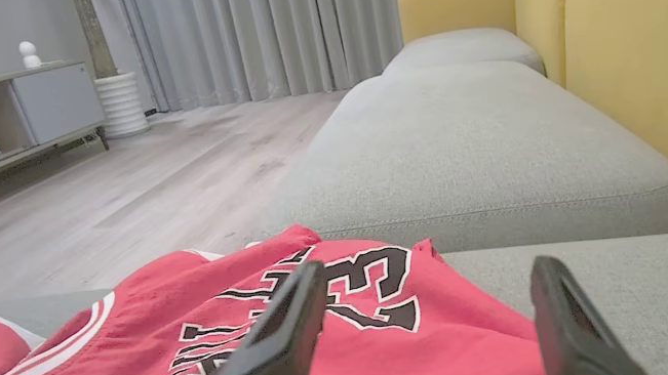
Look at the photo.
How far off is the point at (103, 232) from whoever took this picture, in m?
Answer:
1.79 meters
How far is the point at (144, 352) located from the point at (230, 207), in m?
Answer:
1.46 meters
I'm trying to figure out how much farther back the point at (241, 220) is than the point at (144, 352). Any idea, in m?
Answer:
1.31 meters
how far is it the point at (313, 41) to the point at (103, 232)
Give it in m.
Answer:
2.33 meters
